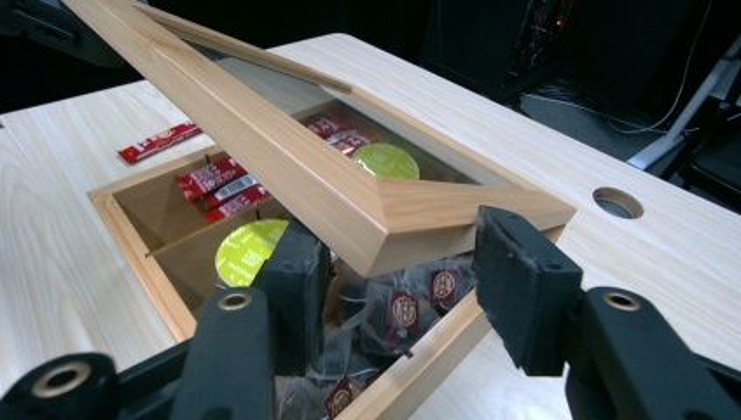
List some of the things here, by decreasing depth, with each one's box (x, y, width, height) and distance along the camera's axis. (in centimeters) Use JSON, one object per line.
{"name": "red snack packet", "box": [119, 121, 84, 43], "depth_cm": 39.2}
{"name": "red snack packet", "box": [175, 158, 71, 43], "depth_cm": 28.0}
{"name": "red snack packet", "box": [203, 173, 56, 37], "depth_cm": 26.8}
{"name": "red snack packet", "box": [204, 184, 67, 40], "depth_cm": 26.6}
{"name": "green round lid", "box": [215, 219, 73, 68], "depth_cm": 21.0}
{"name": "wooden box", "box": [66, 0, 507, 418], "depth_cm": 13.6}

